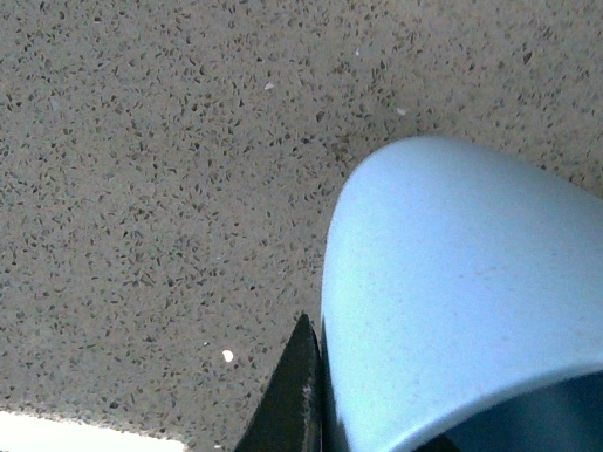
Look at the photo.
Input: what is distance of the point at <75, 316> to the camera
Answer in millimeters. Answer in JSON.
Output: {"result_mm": 184}
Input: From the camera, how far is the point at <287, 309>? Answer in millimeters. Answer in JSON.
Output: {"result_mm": 185}
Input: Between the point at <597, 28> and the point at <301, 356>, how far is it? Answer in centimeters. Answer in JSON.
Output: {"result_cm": 18.3}
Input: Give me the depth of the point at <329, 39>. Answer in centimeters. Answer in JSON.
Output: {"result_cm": 18.6}
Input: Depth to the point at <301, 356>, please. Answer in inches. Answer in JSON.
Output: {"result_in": 3.2}
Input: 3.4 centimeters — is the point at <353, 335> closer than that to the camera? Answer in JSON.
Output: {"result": false}
